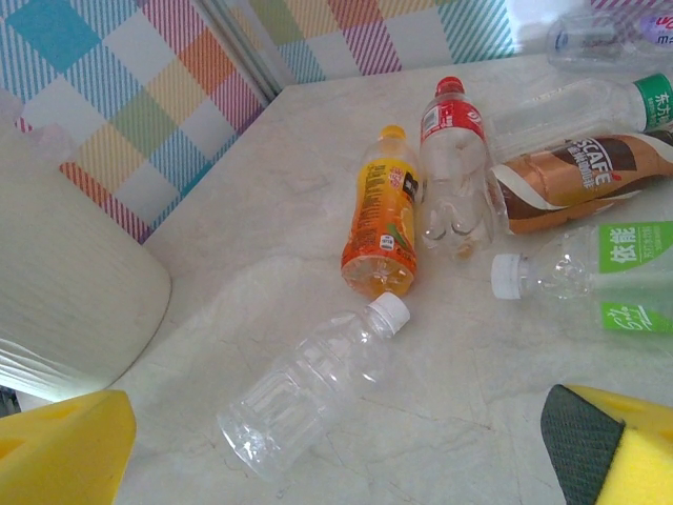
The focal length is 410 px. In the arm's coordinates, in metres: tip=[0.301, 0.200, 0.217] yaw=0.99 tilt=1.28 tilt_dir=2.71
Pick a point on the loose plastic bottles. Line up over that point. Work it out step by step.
Loose plastic bottles: pixel (381, 226)
Spot straight below the gripper: below the image
Offset right in the image ~ -0.028 m
Offset up in the image ~ 0.222 m
Image right, in the arm's axes = (cos(yaw), sin(yaw)) = (cos(0.99), sin(0.99)) = (0.549, 0.836)
Image up, in the arm's axes = (-sin(yaw), cos(yaw)) = (-0.836, 0.549)
Move = offset right * image right + offset up * image up = -0.028 * (0.549, 0.836) + 0.222 * (-0.836, 0.549) = (-0.201, 0.098) m
Target = tip + move = (0.301, 0.200) + (-0.201, 0.098) = (0.100, 0.298) m
Length of the move = sqrt((-0.201)**2 + 0.098**2) = 0.224 m
Lined up before the move (within 0.02 m)? 0.224 >= 0.02, so no
